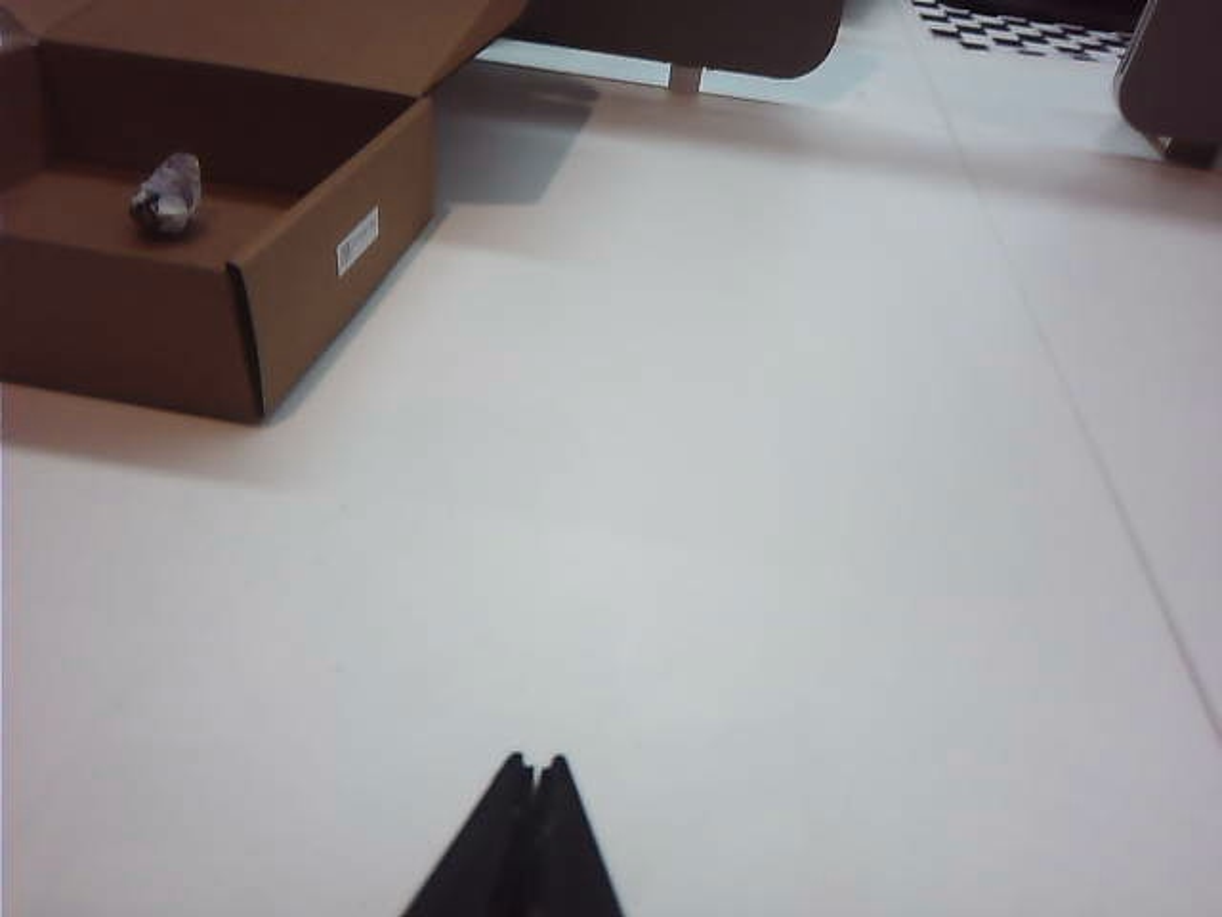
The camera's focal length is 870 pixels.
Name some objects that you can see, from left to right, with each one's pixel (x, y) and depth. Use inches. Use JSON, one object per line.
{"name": "crumpled silver wrapper", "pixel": [165, 205], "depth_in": 15.6}
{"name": "brown cardboard box", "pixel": [310, 125], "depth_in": 16.9}
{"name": "black white checkerboard", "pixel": [974, 31], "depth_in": 35.5}

